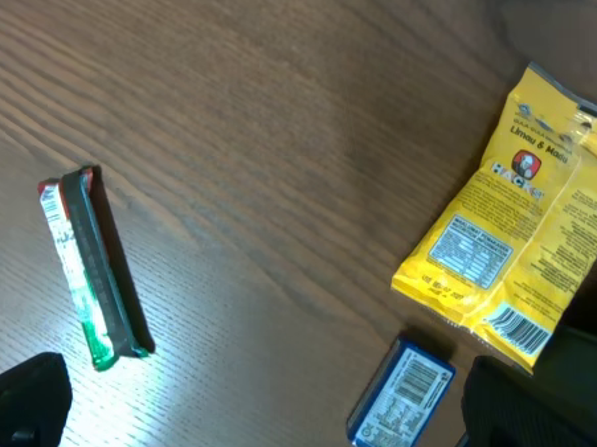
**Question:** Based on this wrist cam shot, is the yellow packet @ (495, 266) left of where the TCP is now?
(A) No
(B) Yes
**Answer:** A

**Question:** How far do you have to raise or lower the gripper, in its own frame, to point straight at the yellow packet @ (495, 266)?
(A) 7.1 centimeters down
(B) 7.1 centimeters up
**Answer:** A

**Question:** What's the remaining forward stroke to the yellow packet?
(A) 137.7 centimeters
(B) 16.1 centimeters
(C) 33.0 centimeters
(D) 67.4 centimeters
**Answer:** B

